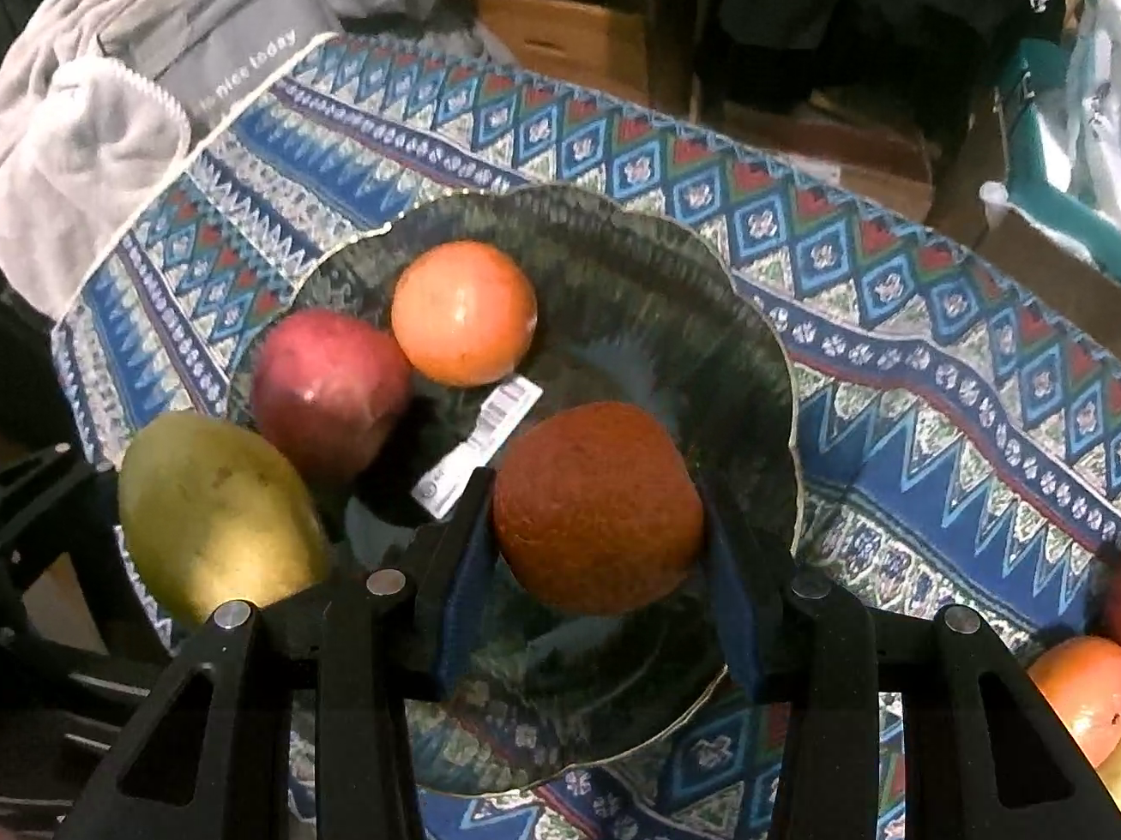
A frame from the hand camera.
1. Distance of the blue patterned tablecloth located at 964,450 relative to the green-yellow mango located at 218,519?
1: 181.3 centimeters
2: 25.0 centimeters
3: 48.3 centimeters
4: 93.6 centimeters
2
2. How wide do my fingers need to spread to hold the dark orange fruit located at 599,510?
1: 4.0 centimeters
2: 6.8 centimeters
1
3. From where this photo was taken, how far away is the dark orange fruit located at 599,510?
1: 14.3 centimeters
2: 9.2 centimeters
2
